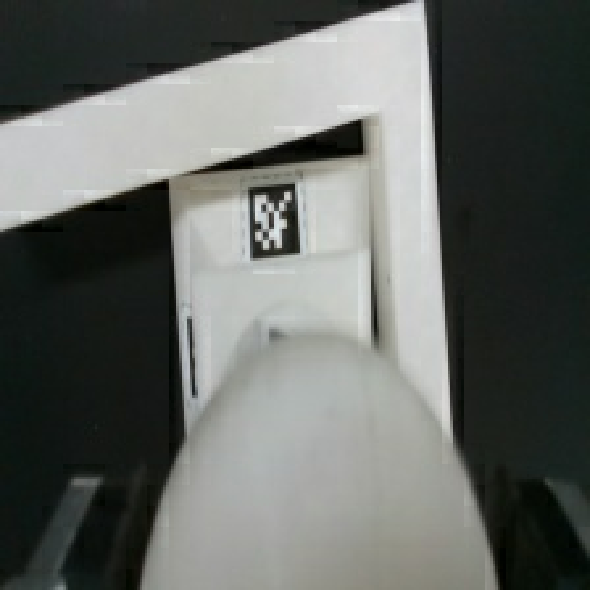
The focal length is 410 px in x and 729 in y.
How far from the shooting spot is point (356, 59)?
0.158 metres

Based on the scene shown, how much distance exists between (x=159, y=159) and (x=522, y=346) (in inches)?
6.91

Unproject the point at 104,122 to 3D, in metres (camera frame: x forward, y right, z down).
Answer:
(0.149, -0.070, -0.034)

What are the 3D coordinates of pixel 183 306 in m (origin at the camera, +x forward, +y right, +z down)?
(0.177, -0.049, 0.004)

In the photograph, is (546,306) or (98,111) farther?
(546,306)

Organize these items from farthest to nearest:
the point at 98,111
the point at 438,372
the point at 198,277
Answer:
the point at 438,372
the point at 98,111
the point at 198,277

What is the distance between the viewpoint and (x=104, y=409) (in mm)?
189

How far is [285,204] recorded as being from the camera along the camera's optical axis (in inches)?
6.75

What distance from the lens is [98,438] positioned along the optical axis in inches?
7.50

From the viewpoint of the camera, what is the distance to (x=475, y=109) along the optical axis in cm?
19.2

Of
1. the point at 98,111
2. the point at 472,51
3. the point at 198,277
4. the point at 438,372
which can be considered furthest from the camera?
the point at 472,51

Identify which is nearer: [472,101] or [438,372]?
[438,372]

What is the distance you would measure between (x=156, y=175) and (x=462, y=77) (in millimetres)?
135

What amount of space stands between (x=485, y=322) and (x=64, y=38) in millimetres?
202

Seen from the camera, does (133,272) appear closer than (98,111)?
No

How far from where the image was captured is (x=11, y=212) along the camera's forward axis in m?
0.149

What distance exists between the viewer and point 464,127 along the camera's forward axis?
7.58 inches

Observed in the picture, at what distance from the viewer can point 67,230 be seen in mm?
180

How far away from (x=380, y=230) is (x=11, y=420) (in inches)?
6.66

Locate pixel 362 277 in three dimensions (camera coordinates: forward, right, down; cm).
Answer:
(12.8, 1.9, -0.2)

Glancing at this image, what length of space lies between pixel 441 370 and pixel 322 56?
8.4 centimetres

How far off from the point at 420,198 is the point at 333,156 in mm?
40

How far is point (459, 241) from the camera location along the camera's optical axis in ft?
0.649
